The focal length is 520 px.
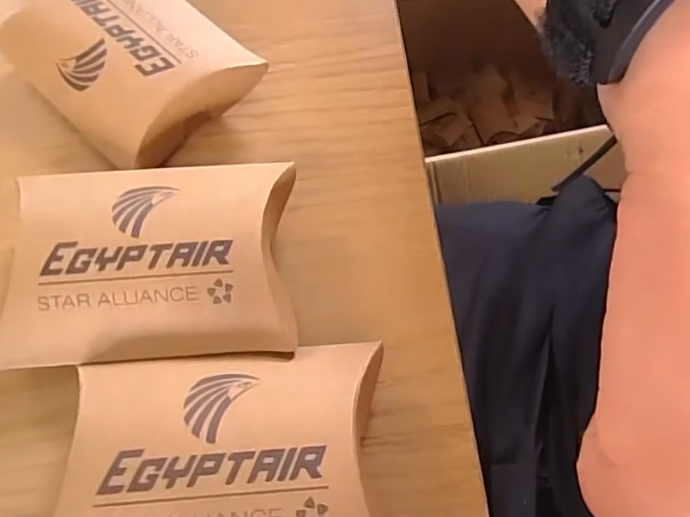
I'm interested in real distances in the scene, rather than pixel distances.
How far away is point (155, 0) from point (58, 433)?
0.14 metres

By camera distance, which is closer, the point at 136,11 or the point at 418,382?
the point at 418,382

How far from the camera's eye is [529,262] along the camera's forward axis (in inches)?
16.06

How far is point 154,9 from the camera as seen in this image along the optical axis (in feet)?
0.55

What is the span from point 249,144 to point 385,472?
10.7cm

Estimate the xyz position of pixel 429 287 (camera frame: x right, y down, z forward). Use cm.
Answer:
(2.5, 0.9, 15.1)

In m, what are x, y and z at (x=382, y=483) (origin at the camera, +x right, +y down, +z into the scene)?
(0.010, 0.057, 0.132)

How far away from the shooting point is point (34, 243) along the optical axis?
0.14 meters

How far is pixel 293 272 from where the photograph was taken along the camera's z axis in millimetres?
153

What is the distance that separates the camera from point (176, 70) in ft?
0.52

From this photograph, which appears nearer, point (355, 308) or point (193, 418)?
point (193, 418)

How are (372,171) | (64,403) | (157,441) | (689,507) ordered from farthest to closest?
(372,171) > (64,403) > (157,441) > (689,507)

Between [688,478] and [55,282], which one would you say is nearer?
[688,478]

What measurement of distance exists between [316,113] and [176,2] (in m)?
0.06

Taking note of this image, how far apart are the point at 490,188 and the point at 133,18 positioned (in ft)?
1.56

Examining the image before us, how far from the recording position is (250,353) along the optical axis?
0.440 ft

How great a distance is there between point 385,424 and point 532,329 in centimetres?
27.6

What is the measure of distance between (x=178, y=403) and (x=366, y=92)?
0.380 ft

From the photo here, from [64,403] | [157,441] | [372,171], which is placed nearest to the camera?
[157,441]

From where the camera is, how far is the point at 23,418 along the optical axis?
5.49 inches

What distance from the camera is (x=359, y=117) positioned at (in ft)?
0.57

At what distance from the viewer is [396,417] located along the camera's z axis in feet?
0.45

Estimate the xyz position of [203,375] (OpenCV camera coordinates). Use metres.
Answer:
(-0.035, 0.029, 0.130)
